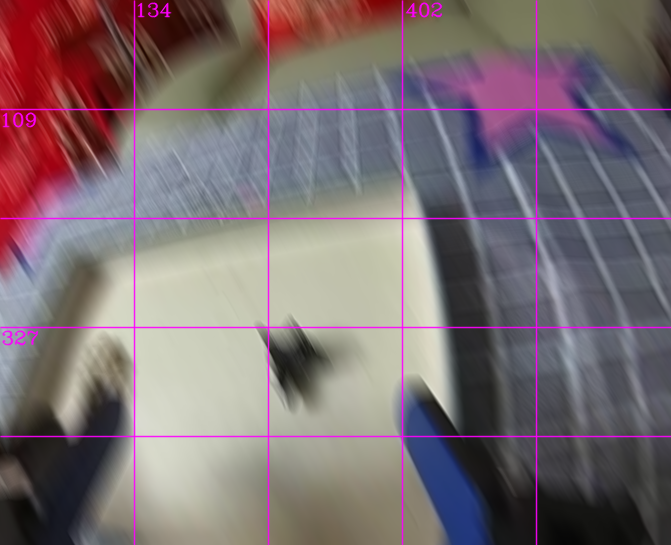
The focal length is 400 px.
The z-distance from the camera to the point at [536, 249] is 0.22 meters.
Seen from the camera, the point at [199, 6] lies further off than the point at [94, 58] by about 0.48 meters.
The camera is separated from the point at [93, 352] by 0.26 meters.
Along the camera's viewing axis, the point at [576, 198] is 0.24 meters out.
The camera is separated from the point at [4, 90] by 1.15 meters.
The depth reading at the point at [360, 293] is 0.24 meters.
